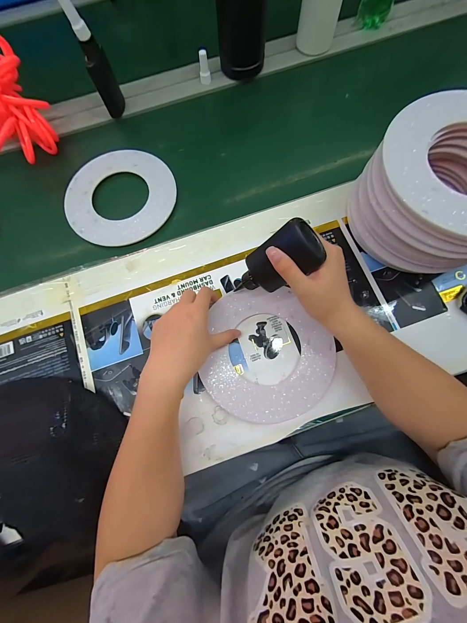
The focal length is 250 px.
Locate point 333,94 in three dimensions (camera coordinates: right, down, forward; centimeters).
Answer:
(25.6, -55.3, 64.8)

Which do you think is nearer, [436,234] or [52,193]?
[436,234]

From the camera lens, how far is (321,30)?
523 millimetres

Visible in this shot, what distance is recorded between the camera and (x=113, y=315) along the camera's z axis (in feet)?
1.29

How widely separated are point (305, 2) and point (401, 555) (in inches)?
33.89

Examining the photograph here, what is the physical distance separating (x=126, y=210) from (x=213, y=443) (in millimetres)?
404

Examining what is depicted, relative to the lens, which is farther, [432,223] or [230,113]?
[230,113]

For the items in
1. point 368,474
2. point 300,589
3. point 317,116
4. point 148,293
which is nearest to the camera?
point 300,589

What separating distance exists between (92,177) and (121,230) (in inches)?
5.02

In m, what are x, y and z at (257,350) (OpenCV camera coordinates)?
(0.036, 0.058, 0.375)

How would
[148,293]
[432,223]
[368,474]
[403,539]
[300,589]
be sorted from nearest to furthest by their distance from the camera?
[300,589] < [403,539] < [432,223] < [368,474] < [148,293]

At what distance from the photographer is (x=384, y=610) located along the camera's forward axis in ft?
0.65

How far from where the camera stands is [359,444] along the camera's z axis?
0.47 meters

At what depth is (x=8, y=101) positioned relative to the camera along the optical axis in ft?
1.40

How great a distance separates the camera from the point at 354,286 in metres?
0.39

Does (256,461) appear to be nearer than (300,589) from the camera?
No

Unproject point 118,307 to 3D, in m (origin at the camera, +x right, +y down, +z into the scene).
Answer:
(-0.180, -0.006, 0.397)

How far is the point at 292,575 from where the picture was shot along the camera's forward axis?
218 mm

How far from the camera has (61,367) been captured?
37.5cm

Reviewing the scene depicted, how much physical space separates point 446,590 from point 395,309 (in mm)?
298

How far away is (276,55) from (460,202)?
54.6cm

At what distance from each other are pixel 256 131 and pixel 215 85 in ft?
0.53

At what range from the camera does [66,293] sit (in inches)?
15.92
